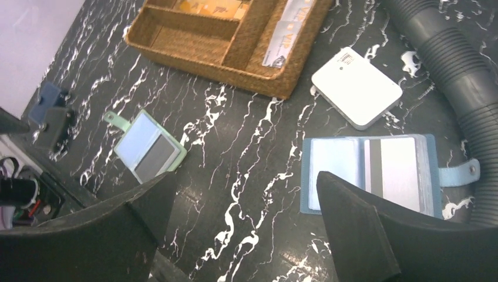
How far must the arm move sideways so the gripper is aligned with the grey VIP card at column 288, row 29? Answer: Right 7.7 cm.
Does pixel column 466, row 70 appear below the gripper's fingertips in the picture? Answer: No.
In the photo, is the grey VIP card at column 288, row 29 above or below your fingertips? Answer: Above.
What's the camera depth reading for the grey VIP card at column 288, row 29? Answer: ~42.3 cm.
